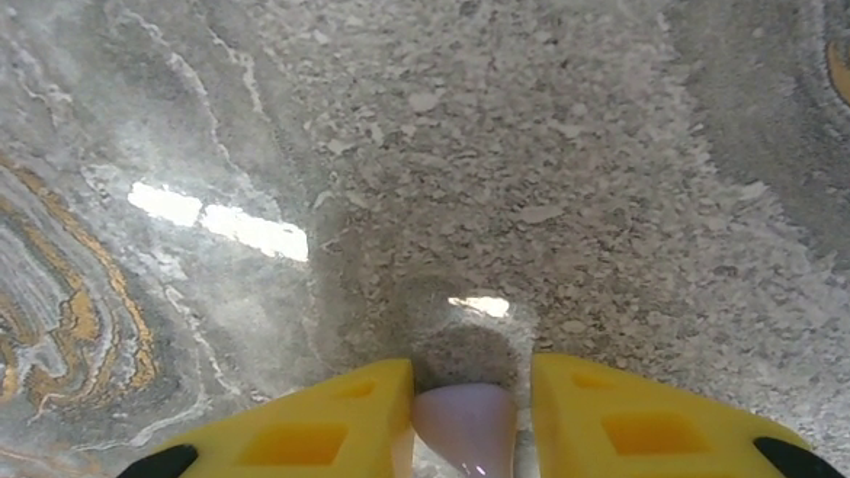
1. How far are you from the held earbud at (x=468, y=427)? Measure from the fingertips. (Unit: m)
It measures 0.008 metres.
